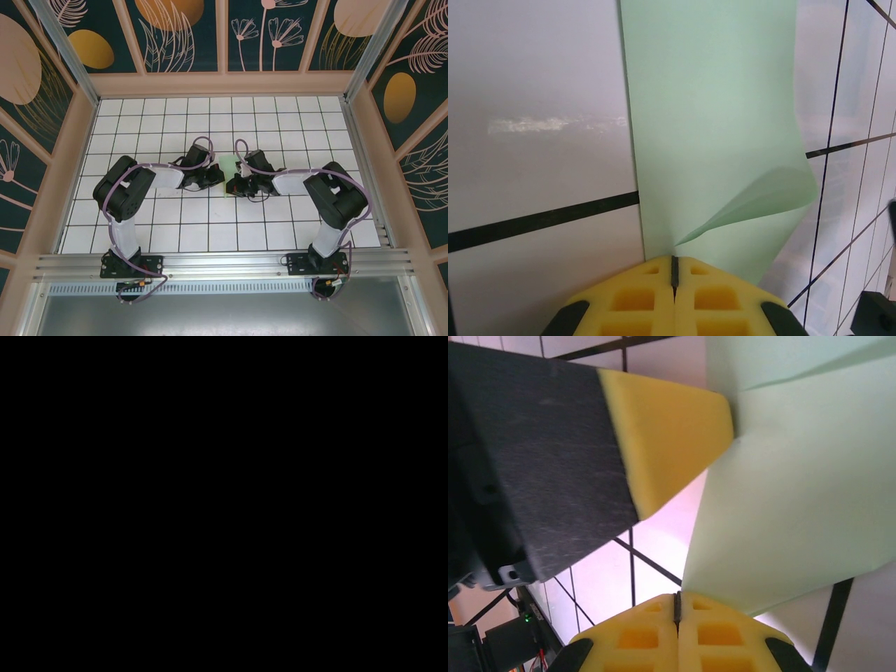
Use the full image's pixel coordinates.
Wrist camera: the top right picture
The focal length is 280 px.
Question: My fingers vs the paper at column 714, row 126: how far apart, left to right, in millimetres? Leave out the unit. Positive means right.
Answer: +14

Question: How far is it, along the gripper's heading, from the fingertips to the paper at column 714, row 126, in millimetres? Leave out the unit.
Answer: 28

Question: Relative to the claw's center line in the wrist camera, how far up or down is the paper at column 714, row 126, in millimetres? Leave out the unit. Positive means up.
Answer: +42

